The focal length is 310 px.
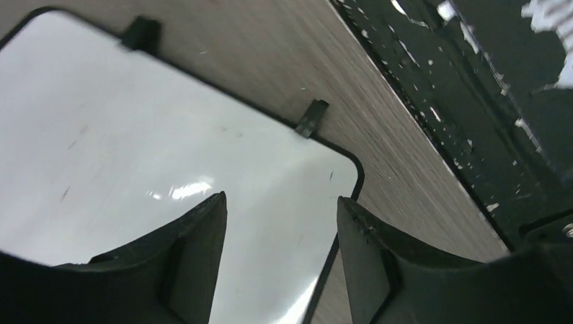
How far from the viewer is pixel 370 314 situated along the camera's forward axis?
92mm

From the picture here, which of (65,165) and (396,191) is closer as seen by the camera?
(65,165)

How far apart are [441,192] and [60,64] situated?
0.339 m

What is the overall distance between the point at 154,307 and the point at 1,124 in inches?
9.16

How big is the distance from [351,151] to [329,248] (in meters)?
0.097

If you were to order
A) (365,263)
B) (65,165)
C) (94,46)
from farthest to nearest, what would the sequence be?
(94,46) → (65,165) → (365,263)

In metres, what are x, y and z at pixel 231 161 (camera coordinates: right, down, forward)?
(-0.042, 0.000, 0.239)

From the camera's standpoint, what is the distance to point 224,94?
0.256 metres

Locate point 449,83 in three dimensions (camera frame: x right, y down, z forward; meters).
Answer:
(0.130, -0.062, 0.247)

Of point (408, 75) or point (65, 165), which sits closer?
point (65, 165)

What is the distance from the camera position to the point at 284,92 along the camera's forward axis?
27.5 cm

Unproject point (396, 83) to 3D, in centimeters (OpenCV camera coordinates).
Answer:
(9.1, -6.5, 25.7)

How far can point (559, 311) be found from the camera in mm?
33

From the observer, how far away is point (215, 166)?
0.770 ft

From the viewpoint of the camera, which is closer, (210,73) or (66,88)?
(66,88)

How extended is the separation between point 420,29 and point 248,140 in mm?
156

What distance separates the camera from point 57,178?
21.1 cm

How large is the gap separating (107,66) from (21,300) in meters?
0.249

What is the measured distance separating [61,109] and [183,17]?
0.394ft

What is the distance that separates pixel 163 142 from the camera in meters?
0.232

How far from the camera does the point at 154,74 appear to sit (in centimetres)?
24.8

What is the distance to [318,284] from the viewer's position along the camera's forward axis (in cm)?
22.4

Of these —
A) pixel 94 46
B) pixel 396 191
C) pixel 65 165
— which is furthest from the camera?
pixel 396 191
